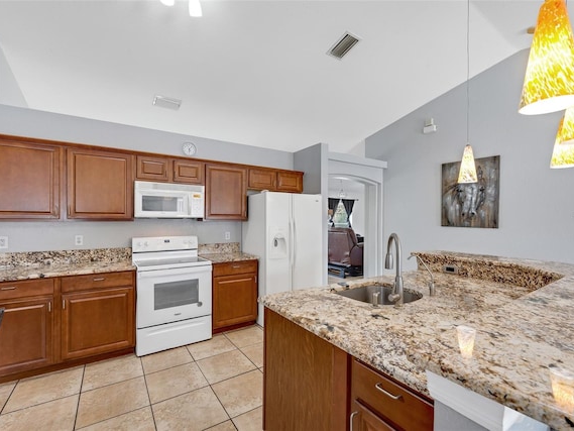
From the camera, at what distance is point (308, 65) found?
306cm

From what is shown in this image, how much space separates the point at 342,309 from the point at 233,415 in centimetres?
133

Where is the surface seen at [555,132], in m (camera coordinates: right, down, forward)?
(3.18, -0.98, 3.21)

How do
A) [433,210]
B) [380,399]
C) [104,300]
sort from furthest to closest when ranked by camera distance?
[433,210] → [104,300] → [380,399]

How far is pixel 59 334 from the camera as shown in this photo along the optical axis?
92.5 inches

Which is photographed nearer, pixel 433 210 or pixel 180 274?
pixel 180 274

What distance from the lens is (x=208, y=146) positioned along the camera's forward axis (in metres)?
3.74

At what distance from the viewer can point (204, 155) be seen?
3.71 meters

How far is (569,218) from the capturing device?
3127 mm

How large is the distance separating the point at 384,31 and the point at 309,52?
2.62ft

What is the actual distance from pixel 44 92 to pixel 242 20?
2145mm

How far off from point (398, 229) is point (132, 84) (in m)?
4.40

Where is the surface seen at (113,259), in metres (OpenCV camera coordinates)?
(-1.98, 0.51, 3.07)

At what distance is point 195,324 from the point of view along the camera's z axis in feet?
9.71

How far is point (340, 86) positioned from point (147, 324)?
356 centimetres

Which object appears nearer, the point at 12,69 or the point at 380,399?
the point at 380,399

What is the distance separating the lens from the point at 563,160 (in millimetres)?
1787

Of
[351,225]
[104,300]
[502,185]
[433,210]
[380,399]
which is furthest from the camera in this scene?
[351,225]

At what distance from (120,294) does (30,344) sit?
2.35 feet

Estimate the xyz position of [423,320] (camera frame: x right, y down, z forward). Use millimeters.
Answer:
(566, 436, 1124)

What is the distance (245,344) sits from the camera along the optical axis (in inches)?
116

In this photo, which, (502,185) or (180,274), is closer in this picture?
(180,274)

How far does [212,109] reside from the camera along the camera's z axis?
3404 millimetres
